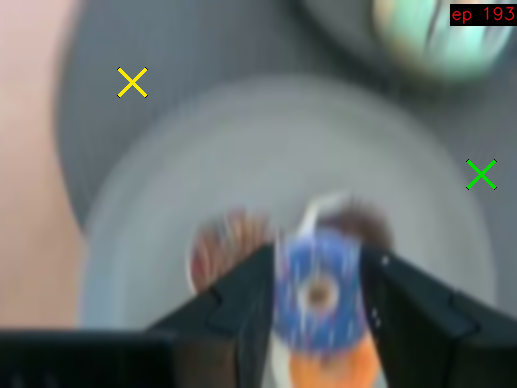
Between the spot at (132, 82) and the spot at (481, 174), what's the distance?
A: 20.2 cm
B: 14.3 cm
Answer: A: 20.2 cm
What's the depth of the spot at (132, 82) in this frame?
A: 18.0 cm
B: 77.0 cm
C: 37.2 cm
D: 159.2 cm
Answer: A: 18.0 cm
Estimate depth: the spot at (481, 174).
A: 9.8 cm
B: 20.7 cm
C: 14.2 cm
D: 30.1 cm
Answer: B: 20.7 cm
